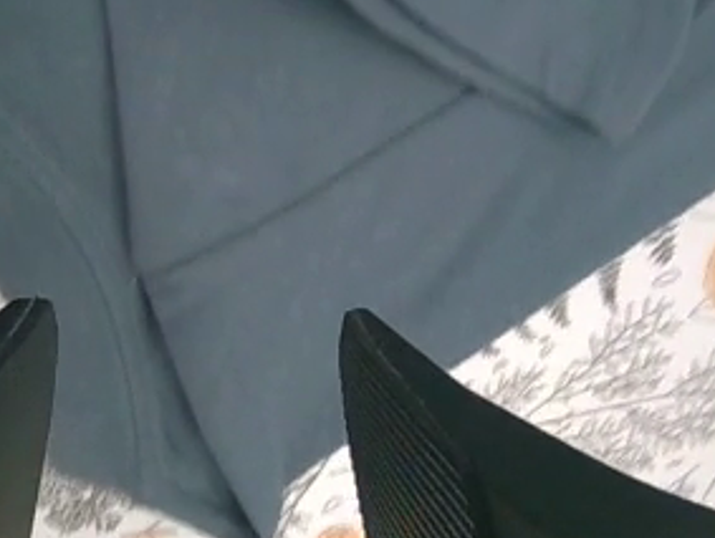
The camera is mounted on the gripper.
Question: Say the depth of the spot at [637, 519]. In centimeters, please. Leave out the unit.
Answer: 7.7

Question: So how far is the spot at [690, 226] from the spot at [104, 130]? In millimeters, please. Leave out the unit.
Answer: 196

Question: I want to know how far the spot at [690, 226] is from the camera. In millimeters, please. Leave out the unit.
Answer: 339

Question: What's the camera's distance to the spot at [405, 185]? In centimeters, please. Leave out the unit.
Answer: 28.7

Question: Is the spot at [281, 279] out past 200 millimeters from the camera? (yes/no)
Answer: yes

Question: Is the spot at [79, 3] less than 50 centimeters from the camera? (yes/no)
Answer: yes

